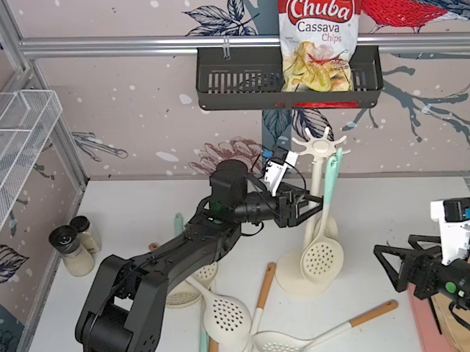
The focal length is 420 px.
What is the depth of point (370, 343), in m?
0.906
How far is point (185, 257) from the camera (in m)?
0.618
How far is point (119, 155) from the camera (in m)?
1.228
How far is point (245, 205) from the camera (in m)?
0.775
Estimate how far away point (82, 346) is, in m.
0.543
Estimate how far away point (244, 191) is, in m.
0.749
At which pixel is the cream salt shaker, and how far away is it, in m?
(80, 222), 1.002 m
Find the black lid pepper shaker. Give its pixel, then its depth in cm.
(64, 238), 95.4 cm
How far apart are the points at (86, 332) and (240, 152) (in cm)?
78.6
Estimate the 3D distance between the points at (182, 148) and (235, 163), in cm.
51.3
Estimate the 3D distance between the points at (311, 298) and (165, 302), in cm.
49.5
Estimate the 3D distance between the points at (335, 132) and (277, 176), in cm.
47.4
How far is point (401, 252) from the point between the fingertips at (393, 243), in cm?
8.4
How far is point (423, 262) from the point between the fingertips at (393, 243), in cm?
10.3
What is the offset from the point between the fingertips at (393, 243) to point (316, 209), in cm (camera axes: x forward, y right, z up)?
11.6, -10.9, 5.6
